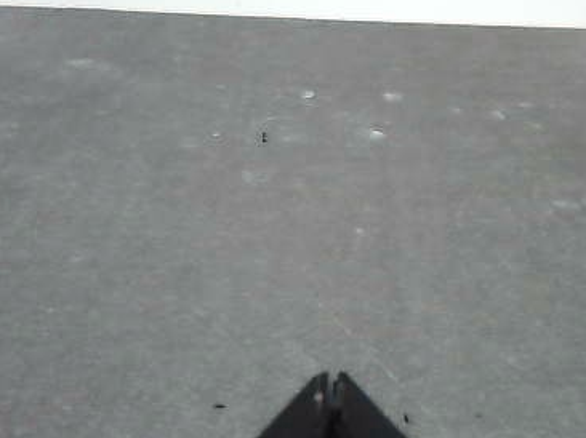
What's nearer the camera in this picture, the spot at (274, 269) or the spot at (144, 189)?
Going with the spot at (274, 269).
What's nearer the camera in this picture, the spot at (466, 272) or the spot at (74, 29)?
Going with the spot at (466, 272).
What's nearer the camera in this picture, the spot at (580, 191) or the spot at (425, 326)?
Going with the spot at (425, 326).
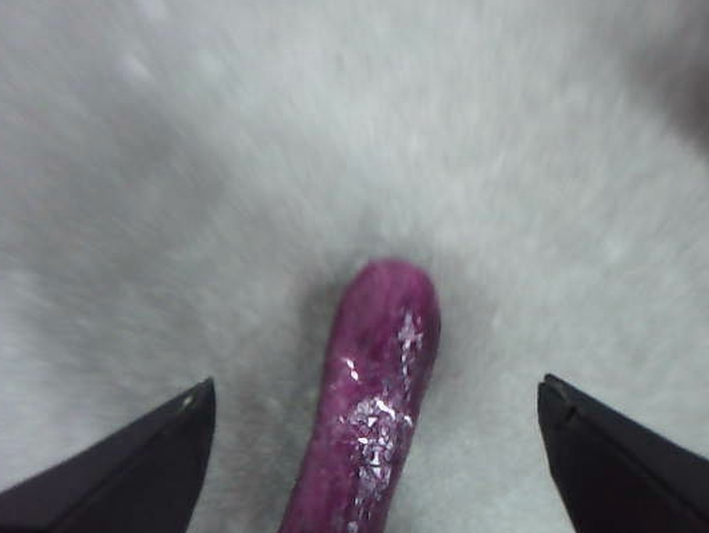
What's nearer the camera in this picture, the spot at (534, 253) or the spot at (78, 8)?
Going with the spot at (534, 253).
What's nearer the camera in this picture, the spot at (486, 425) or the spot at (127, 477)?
Going with the spot at (127, 477).
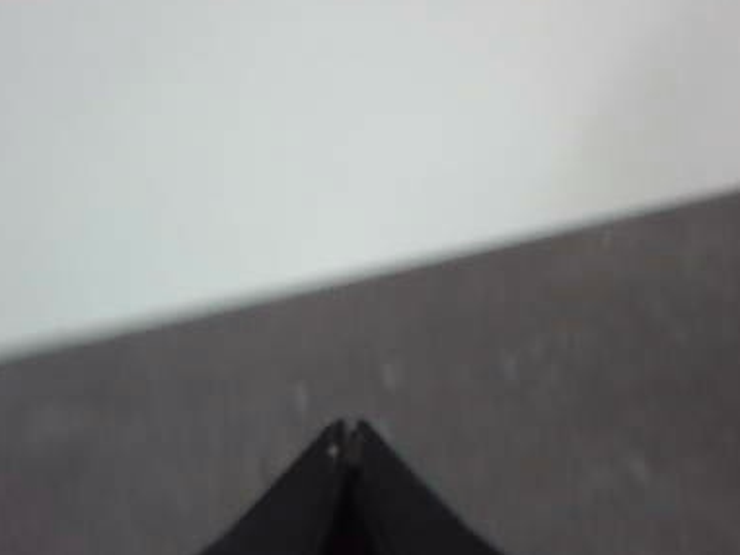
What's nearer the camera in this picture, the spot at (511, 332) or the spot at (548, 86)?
Going with the spot at (511, 332).
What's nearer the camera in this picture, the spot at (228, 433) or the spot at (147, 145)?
Going with the spot at (228, 433).
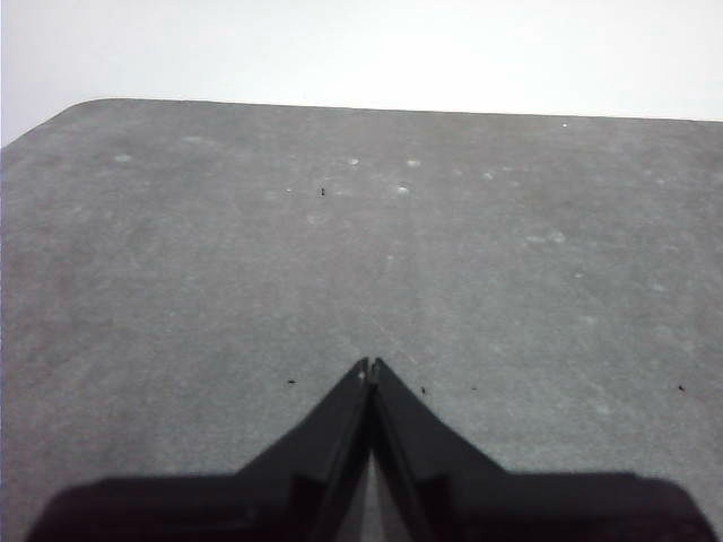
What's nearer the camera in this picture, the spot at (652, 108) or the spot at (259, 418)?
Going with the spot at (259, 418).
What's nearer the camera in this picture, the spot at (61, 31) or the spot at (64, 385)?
Going with the spot at (64, 385).
